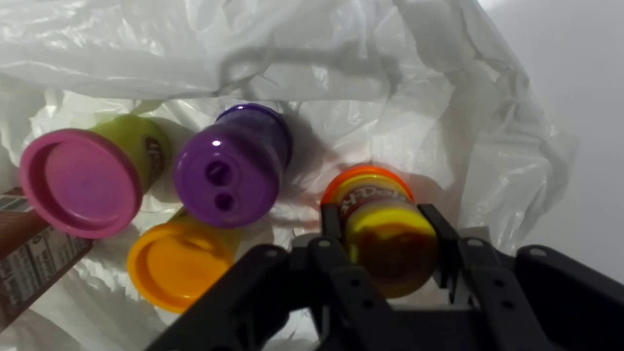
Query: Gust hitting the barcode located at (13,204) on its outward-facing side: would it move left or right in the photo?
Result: right
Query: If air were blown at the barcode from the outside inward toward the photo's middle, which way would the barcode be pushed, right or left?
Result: right
